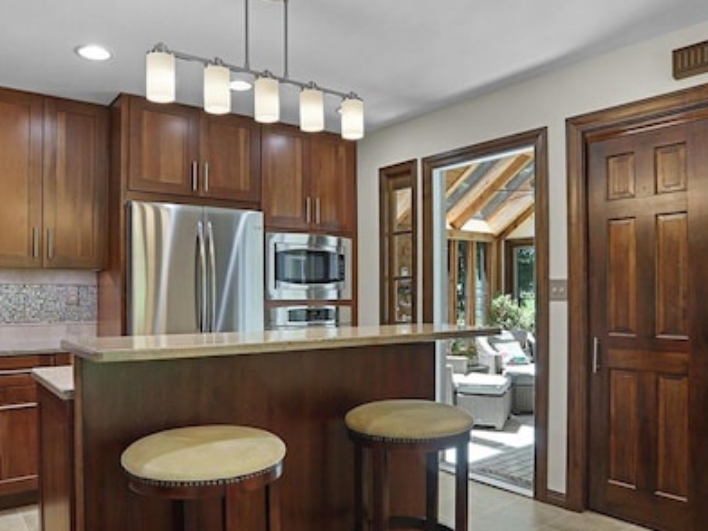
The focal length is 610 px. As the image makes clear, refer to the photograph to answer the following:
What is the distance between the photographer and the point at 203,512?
6.81 feet

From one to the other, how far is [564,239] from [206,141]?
2.37 meters

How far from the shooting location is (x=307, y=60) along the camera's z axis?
335 centimetres

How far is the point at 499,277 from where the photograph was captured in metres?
10.1

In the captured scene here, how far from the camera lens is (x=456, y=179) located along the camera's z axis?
26.1 feet

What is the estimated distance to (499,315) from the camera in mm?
8402

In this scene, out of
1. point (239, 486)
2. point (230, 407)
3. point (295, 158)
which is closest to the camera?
point (239, 486)

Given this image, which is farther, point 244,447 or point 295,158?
point 295,158

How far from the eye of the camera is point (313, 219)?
15.1 feet

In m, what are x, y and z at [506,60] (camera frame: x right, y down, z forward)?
(0.82, -1.11, 3.36)

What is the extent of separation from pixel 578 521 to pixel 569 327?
1.02 meters

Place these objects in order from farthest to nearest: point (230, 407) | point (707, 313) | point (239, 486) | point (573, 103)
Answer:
point (573, 103) → point (707, 313) → point (230, 407) → point (239, 486)

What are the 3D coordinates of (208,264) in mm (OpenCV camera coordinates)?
(-949, -2, 3957)

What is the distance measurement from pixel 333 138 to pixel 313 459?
117 inches

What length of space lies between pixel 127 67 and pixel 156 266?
3.81 feet

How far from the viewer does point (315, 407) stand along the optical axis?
238 centimetres

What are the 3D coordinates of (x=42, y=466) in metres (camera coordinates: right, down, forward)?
(-1.17, 0.76, 2.23)

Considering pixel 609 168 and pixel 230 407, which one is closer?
pixel 230 407

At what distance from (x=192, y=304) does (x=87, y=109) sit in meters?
1.43

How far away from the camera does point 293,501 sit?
2325 mm

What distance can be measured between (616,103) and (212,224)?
2.50 meters

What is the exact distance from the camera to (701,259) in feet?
9.52

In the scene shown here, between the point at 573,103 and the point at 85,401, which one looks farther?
the point at 573,103
